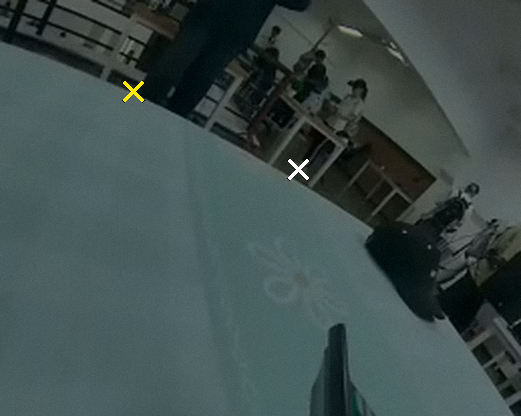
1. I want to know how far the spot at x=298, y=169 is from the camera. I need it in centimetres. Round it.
458cm from the camera.
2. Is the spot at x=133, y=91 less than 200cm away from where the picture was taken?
No.
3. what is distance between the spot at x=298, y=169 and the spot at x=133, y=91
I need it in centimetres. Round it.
Estimated: 239cm.
